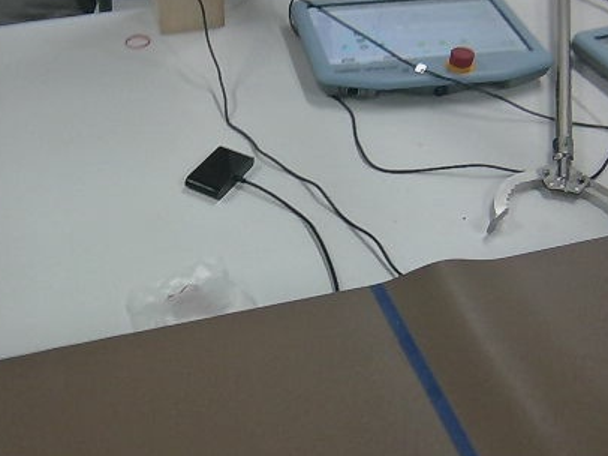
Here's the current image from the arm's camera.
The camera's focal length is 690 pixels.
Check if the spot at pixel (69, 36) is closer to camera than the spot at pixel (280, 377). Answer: no
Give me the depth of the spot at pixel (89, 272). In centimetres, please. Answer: 54.2
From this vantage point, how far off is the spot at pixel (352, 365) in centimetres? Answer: 46.3
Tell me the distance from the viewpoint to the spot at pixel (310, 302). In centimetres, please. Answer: 50.6
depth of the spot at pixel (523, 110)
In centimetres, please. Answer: 74.2
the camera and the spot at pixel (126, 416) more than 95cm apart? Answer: no
